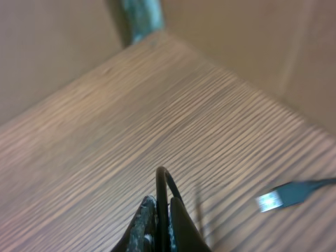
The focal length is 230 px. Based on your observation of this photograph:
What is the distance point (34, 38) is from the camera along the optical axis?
0.273 metres

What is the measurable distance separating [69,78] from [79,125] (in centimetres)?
9.1

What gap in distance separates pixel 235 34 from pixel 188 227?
0.756ft

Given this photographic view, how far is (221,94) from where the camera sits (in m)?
0.269

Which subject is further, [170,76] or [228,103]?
[170,76]

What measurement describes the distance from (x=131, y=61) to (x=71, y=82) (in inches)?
3.70

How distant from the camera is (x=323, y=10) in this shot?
0.517ft

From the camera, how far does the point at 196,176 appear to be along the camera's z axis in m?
0.218

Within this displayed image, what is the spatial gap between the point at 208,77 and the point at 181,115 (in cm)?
6.7

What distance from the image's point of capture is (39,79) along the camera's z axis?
1.000 feet

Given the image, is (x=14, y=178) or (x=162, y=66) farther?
(x=162, y=66)

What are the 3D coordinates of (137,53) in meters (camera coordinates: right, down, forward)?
(-0.046, -0.110, 0.343)

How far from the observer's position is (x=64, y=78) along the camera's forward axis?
12.84 inches

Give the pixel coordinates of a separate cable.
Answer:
[165,180]

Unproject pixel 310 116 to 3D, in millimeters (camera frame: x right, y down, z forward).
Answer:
(143, -9, 227)

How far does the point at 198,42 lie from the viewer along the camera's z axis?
311mm

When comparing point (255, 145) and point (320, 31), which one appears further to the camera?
point (255, 145)

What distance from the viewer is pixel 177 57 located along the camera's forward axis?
0.320 metres
